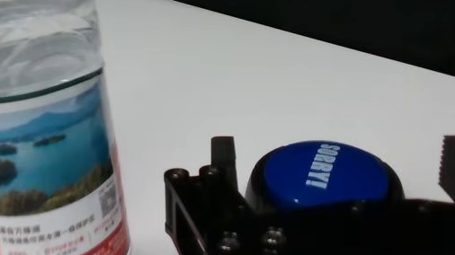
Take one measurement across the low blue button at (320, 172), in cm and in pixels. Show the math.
True span ≈ 6.6 cm
Endpoints: (264, 179), (384, 165)
Apparent span = √((384 − 264)² + (179 − 165)²) = 121 px
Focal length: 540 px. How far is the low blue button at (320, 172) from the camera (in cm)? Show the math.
Distance = focal length × true span ÷ apparent span = 540 × 6.6 ÷ 121 = 29.5 cm
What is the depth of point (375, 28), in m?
0.518
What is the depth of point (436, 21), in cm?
48.0
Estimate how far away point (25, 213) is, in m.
0.199
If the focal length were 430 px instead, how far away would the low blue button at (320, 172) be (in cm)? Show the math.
Distance = focal length × true span ÷ apparent span = 430 × 6.6 ÷ 121 = 23.5 cm
